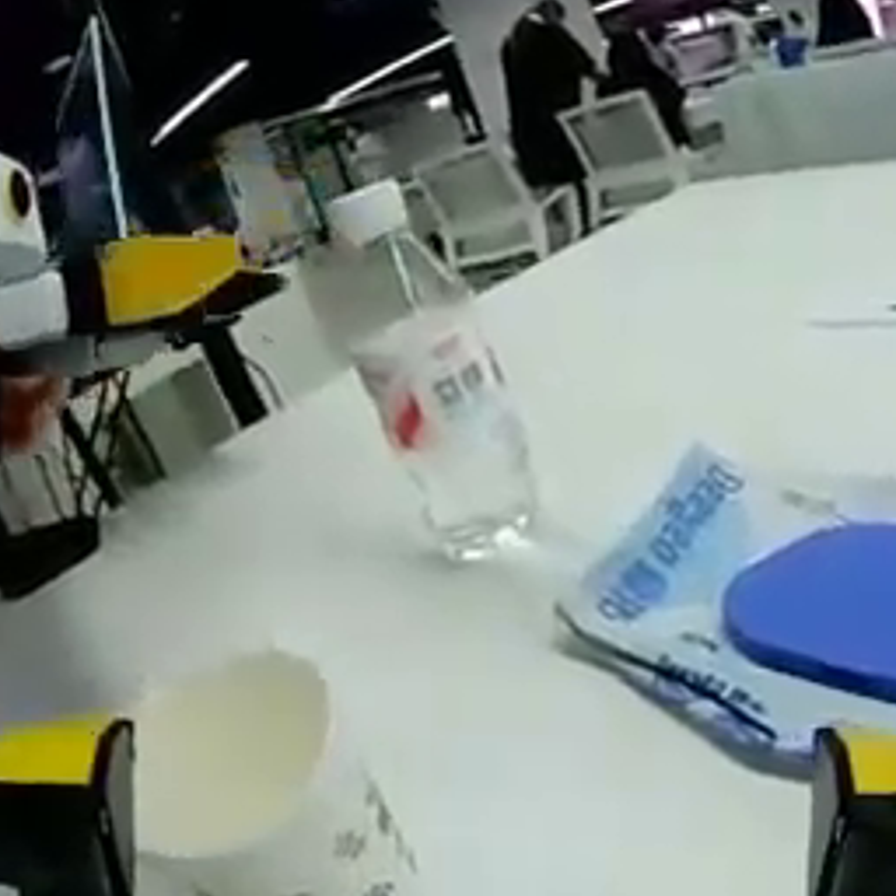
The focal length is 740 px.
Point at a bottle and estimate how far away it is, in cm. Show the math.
Position in the image: (397, 309)
Edges: (335, 200), (518, 535)
Apparent size = √((518 − 335)² + (535 − 200)²) = 382 px
Actual size ≈ 17.1 cm
Distance = focal length × actual size ÷ apparent size = 740 × 17.1 ÷ 382 = 33.1 cm
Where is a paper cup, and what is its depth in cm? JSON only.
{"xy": [271, 747], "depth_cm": 17.6}
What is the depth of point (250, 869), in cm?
12.6
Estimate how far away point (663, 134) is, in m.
2.768
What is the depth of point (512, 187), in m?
3.011
